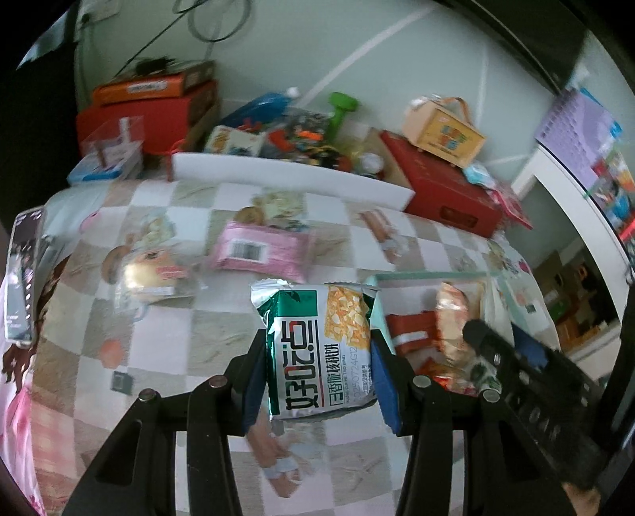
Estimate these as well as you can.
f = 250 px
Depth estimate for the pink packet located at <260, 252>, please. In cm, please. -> 24.2cm
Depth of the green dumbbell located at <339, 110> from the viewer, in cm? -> 51.9cm
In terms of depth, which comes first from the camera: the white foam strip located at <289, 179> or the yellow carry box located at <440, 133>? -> the white foam strip
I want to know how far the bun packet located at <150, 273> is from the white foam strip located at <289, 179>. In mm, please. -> 253mm
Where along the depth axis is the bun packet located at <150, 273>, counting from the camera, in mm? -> 178mm
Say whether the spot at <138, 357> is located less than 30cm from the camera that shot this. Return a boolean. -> true
